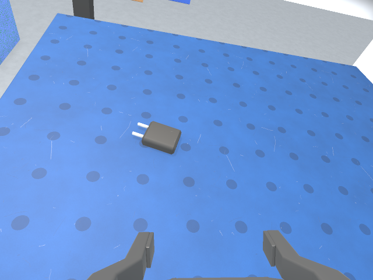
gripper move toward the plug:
left by 5.0cm, up by 4.2cm, forward by 17.3cm
